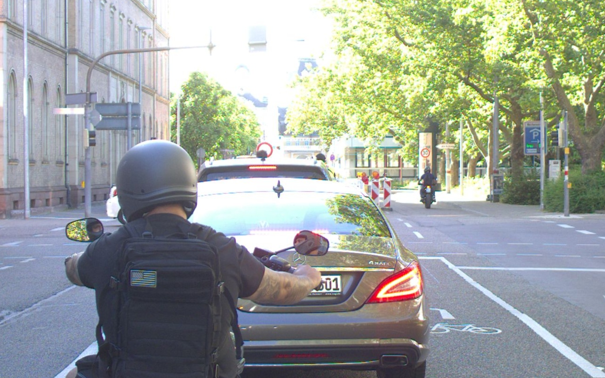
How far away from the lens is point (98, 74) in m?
63.2

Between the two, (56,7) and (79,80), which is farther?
(79,80)

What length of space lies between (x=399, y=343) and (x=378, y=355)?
5.9 inches

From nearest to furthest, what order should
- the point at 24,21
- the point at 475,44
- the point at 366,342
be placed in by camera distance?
the point at 366,342, the point at 24,21, the point at 475,44

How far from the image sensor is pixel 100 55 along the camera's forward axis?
207 ft

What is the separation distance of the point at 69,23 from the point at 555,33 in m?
17.3

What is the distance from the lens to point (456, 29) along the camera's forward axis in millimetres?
70424

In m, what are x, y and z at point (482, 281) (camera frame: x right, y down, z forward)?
(2.44, 1.25, 21.78)

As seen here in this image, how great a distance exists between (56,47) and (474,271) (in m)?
33.8

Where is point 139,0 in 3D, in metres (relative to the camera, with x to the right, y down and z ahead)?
(-7.74, -8.89, 76.43)

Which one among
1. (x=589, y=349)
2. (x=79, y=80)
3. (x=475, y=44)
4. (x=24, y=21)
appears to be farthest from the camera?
(x=475, y=44)

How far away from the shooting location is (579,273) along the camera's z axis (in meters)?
23.8

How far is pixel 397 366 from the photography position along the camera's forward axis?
997cm

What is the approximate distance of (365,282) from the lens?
979 centimetres

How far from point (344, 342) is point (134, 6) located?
66870 mm

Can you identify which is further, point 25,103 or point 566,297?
point 25,103

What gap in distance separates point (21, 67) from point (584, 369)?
127 feet

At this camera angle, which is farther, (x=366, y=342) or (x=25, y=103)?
(x=25, y=103)

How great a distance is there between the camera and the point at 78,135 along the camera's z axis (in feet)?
197

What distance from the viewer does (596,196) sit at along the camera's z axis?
54945 mm

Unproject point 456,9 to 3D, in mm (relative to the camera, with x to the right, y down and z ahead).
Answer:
(6558, -7643, 68803)

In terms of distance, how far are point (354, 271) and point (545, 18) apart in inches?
1825

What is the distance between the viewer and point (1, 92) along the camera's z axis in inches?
1897
